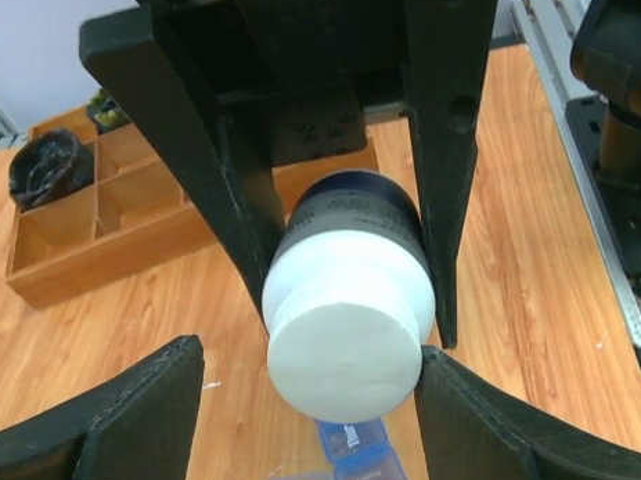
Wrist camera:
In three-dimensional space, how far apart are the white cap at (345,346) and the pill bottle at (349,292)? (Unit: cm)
1.3 cm
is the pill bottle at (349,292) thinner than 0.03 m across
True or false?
False
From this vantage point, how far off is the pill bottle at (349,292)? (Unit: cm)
13.0 cm
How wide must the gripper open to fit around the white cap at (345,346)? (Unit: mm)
37 mm
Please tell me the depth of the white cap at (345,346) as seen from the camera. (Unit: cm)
13.2 cm
